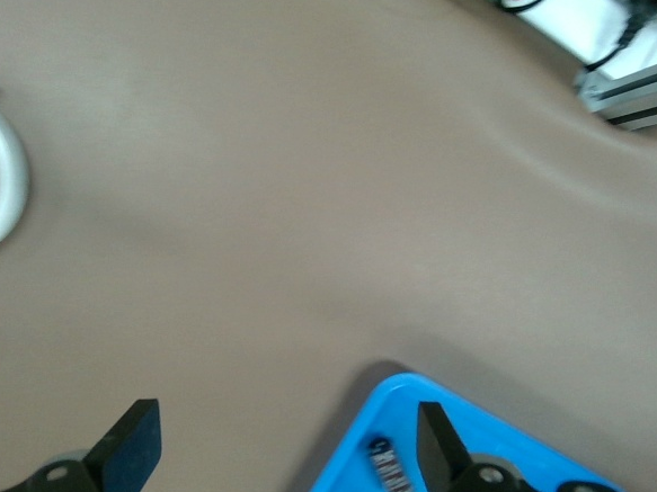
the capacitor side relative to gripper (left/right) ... Right
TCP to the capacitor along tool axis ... 26.4 cm
